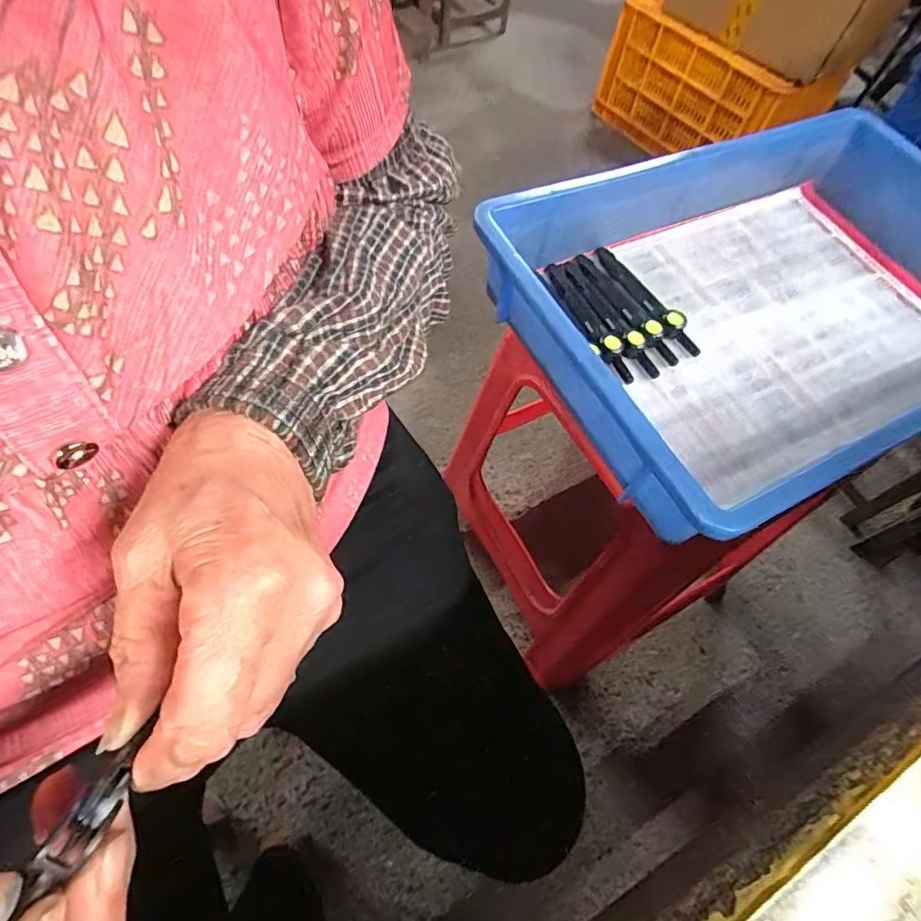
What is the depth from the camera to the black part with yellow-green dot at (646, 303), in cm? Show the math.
Edge pixels: (595, 249), (699, 353)
Actual size parallel to the image plane ≈ 12.6 cm
Apparent size = √((699 - 595)² + (353 - 249)²) = 147 px
Focal length ≈ 540 px
Depth = focal length · actual size / apparent size = 540 · 12.6 / 147 = 46.3 cm
